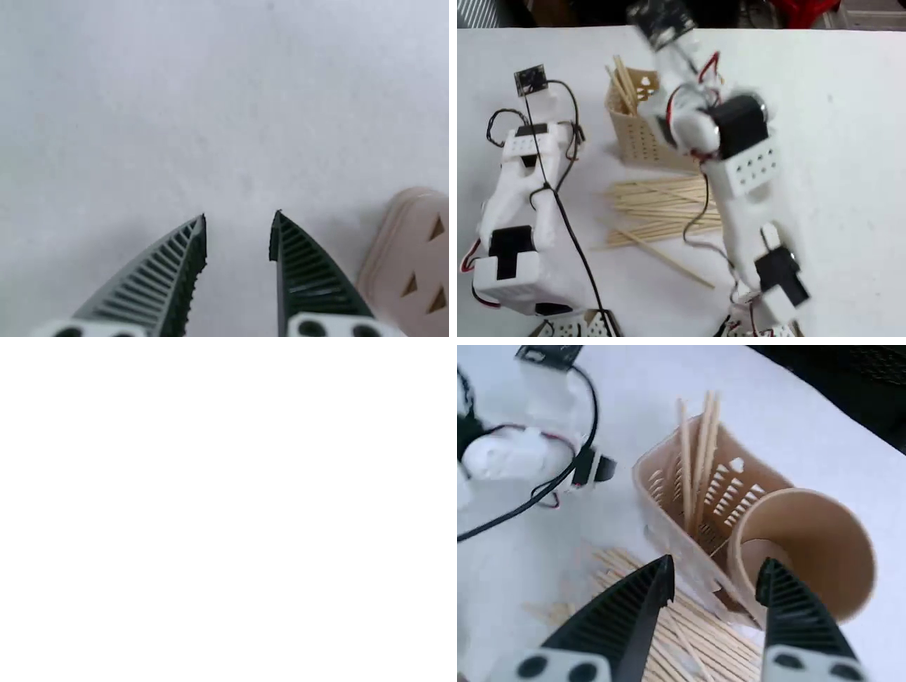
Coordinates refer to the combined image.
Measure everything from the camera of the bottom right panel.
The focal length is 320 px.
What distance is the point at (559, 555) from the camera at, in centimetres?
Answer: 33.2 centimetres
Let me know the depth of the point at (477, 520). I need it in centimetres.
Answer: 33.8 centimetres
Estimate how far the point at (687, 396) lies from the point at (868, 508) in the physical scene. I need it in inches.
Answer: 10.2 inches
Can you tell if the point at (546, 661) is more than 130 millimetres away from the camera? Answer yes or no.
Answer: no
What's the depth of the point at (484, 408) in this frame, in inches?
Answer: 14.9 inches
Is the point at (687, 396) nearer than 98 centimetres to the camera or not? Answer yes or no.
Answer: yes
